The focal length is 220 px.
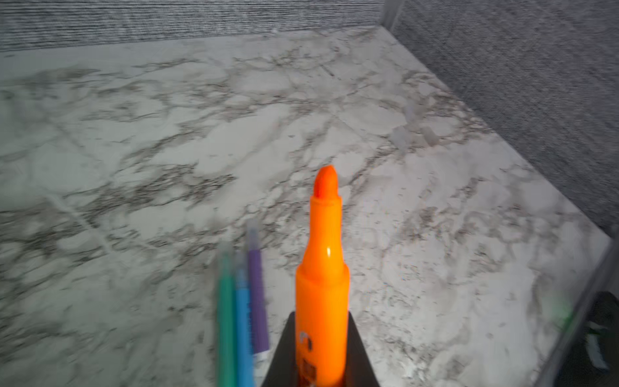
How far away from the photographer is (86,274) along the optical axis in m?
0.220

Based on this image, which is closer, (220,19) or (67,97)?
(67,97)

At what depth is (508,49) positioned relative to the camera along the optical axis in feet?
1.569

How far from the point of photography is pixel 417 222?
1.063 feet

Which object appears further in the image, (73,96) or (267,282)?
(73,96)

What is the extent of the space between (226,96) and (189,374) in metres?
0.353

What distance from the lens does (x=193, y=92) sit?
0.367 m

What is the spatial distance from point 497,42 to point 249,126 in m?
0.581

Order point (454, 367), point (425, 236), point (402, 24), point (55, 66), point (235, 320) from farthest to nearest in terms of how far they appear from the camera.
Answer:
point (402, 24), point (55, 66), point (425, 236), point (454, 367), point (235, 320)

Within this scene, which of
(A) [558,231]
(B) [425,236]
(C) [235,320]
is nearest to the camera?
(C) [235,320]

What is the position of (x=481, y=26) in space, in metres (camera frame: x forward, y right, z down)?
(0.505, 0.400, -0.365)

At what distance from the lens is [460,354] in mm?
244

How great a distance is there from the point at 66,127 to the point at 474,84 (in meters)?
0.797

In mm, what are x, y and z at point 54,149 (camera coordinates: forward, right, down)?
(276, -305, -50)

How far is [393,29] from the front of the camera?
2.235ft

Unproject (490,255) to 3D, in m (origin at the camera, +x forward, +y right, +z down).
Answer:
(0.319, 0.270, 0.087)

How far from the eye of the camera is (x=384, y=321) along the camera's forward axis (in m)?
0.247

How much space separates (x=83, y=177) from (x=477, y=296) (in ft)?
1.658

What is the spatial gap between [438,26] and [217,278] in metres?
0.746

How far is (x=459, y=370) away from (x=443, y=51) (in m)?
0.675

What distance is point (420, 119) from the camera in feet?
1.487

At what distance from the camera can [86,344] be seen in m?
0.195
